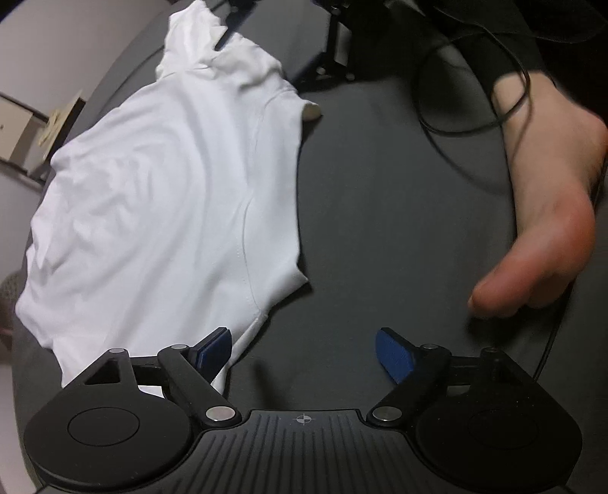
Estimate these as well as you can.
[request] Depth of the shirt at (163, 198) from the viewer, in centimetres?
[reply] about 25 centimetres
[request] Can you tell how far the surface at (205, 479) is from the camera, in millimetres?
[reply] about 42 millimetres
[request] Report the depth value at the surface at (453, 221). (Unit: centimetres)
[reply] about 16 centimetres
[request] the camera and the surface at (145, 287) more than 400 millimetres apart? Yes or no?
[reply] no
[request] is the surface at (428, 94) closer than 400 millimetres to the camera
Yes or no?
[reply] yes
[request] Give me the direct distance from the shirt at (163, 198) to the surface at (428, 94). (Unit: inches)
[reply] about 10 inches
